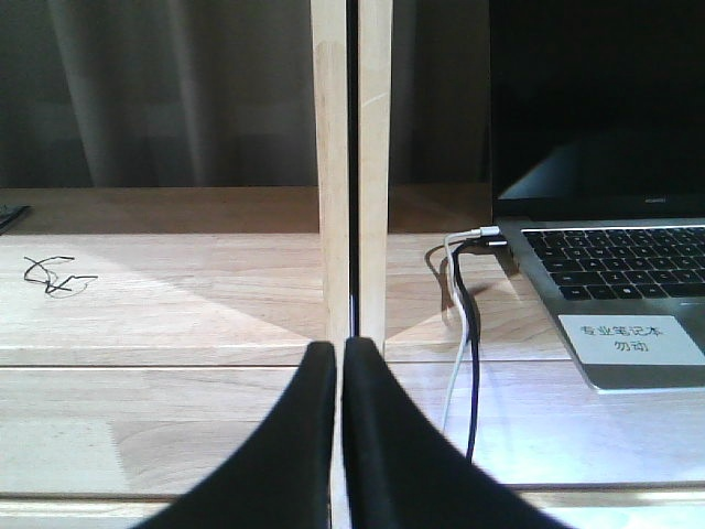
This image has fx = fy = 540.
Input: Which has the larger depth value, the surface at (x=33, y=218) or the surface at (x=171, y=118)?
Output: The surface at (x=171, y=118)
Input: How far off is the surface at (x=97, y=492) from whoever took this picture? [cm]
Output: Approximately 45.7 centimetres
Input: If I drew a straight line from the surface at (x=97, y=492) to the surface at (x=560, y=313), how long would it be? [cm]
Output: Approximately 39.7 centimetres
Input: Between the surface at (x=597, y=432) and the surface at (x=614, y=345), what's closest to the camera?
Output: The surface at (x=614, y=345)
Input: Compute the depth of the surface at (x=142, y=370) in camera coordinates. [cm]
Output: Approximately 39.1 centimetres
